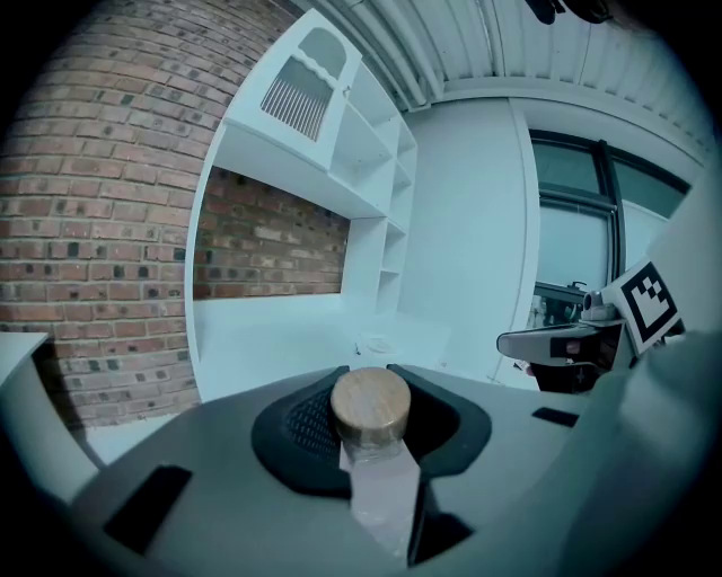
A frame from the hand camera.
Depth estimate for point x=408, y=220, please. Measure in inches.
38.9 inches.
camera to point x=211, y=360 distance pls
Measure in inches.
11.1 inches.
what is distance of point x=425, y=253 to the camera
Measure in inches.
42.2 inches.
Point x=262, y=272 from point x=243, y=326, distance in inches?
9.6 inches.
